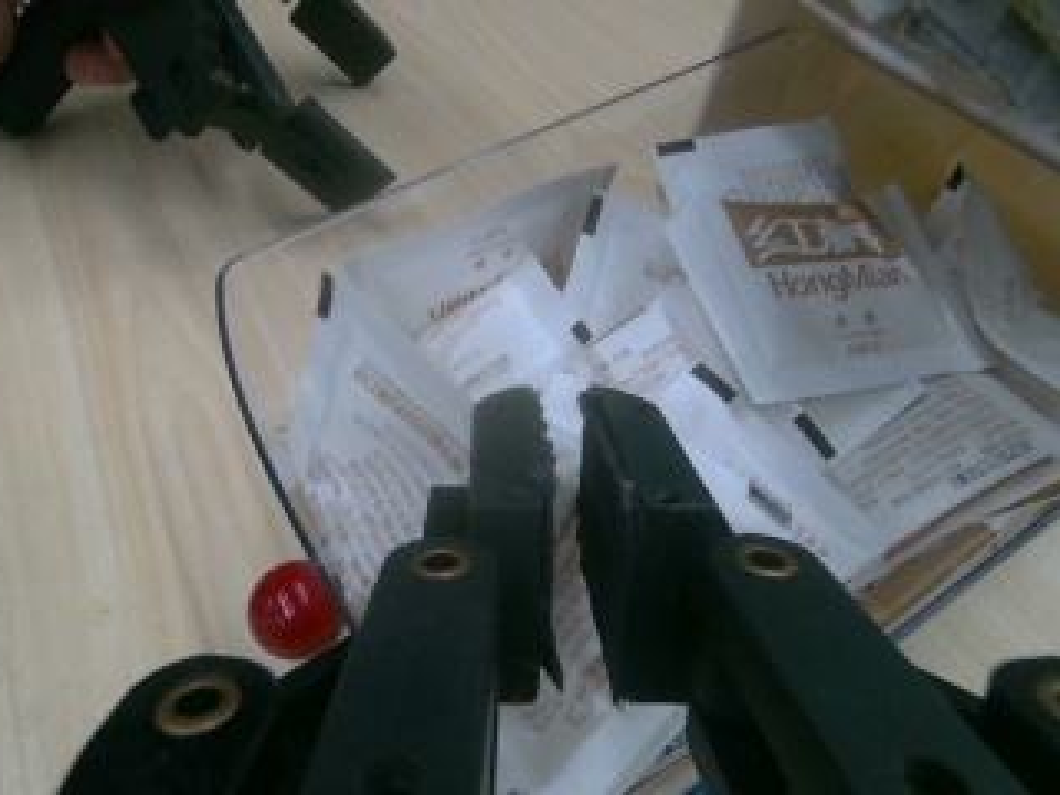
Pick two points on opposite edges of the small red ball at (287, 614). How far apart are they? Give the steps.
Actual size ≈ 1.5 cm
Edge pixels: (252, 632), (329, 593)
Size in the image = √((329 − 252)² + (632 − 593)²) = 86 px
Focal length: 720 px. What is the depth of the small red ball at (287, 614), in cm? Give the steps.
Depth = focal length × actual size ÷ size in the image = 720 × 1.5 ÷ 86 = 12.6 cm
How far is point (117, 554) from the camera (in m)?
0.162
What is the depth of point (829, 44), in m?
0.166
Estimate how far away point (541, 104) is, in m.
0.317
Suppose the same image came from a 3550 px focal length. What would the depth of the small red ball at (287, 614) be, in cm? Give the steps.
Depth = focal length × actual size ÷ size in the image = 3550 × 1.5 ÷ 86 = 61.9 cm
